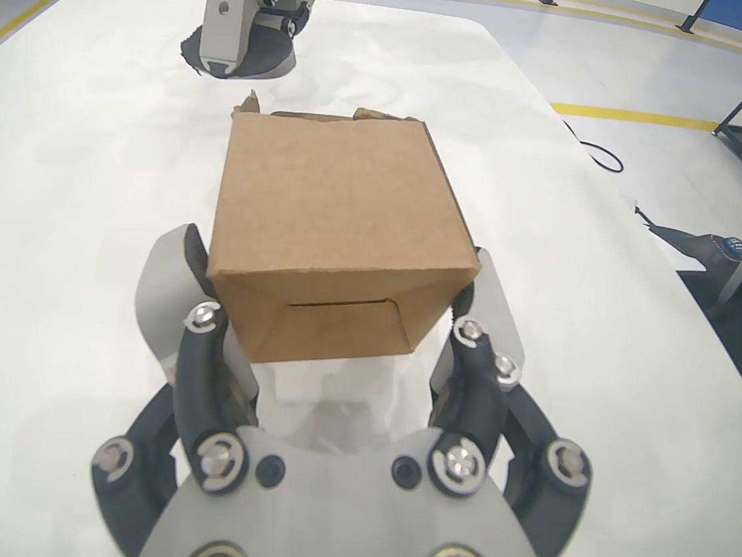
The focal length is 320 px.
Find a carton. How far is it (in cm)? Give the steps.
Pixel: (329, 203)
Edge pixels: (213, 229), (474, 249)
Span in pixels = √((474 − 213)² + (249 − 229)²) = 262 px
Physical span ≈ 7.8 cm
Distance from the camera = focal length × physical span ÷ span in pixels = 320 × 7.8 ÷ 262 = 9.5 cm
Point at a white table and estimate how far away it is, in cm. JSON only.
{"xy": [55, 155], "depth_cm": 21.6}
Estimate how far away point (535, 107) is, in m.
0.333
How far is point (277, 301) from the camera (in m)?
0.100
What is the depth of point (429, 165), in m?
0.117
